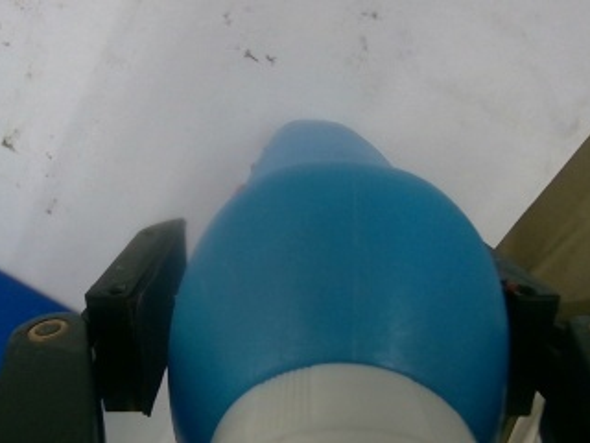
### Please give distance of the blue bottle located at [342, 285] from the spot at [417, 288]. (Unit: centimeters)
My estimate is 1.2 cm.

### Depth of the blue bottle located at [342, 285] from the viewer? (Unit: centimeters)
Approximately 6.1 cm.

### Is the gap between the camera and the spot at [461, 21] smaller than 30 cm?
Yes

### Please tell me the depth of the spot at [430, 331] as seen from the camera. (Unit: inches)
It's 2.4 in away.

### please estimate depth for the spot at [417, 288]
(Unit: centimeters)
Roughly 6.4 cm from the viewpoint.

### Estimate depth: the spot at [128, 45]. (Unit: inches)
I'd say 8.0 in.

